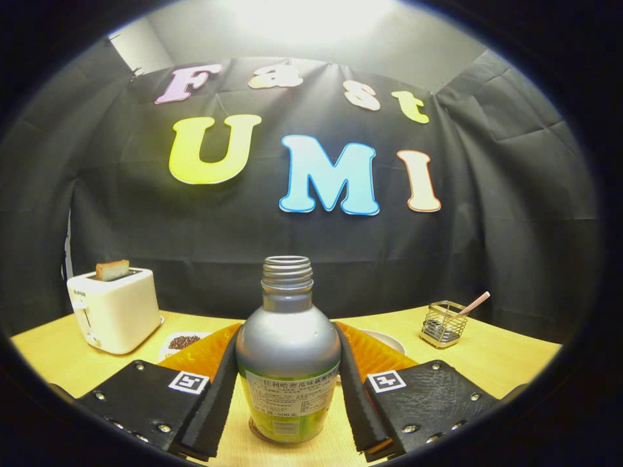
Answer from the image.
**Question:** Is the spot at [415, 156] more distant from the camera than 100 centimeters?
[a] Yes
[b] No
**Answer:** [b]

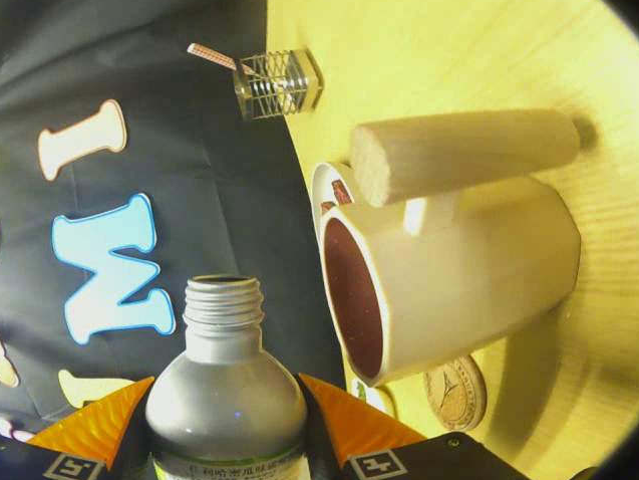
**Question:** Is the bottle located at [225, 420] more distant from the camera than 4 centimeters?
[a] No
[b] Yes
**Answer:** [b]

